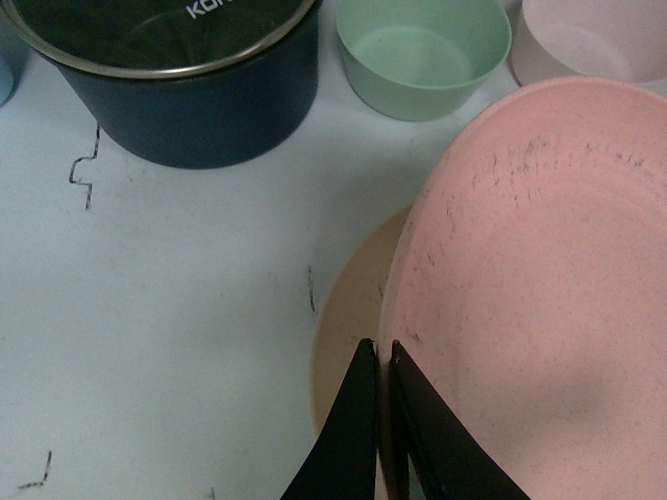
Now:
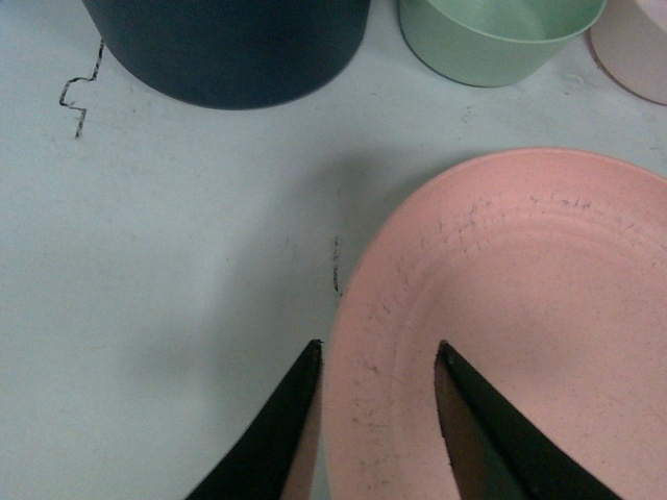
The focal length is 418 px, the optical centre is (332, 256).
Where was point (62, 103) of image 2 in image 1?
[71, 181]
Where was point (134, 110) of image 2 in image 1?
[132, 179]
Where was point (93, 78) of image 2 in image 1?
[94, 156]
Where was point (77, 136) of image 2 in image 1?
[87, 208]
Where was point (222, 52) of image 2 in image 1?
[198, 129]
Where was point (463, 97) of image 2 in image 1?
[407, 132]
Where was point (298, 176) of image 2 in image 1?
[273, 218]
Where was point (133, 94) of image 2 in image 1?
[129, 165]
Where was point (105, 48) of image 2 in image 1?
[101, 129]
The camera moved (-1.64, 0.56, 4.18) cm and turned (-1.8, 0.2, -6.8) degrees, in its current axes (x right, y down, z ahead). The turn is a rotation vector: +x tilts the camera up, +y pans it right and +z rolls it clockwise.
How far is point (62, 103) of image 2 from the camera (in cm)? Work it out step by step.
In image 1: (71, 181)
Lens distortion: small
Without the rotation = (71, 181) rotated by (1.8, -0.2, 6.8) degrees = (79, 136)
Parallax in y = 136 − 103 = 33 px
Pixels from centre = 136 − 256 = -120 px
Depth = (focal length × move down − pixels from centre × move ahead) ÷ parallax = (418 × 0.56 − (-120) × 4.18) ÷ 33 = (234.08 − (-501.6)) ÷ 33 = 735.68 ÷ 33 = 22.3 cm
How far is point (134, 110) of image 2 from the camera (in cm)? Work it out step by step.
In image 1: (132, 179)
Lens distortion: small
Without the rotation = (132, 179) rotated by (1.8, -0.2, 6.8) degrees = (140, 142)
Parallax in y = 142 − 110 = 32 px
Pixels from centre = 142 − 256 = -114 px
Depth = (focal length × move down − pixels from centre × move ahead) ÷ parallax = (418 × 0.56 − (-114) × 4.18) ÷ 32 = (234.08 − (-476.52)) ÷ 32 = 710.6 ÷ 32 = 22.2 cm
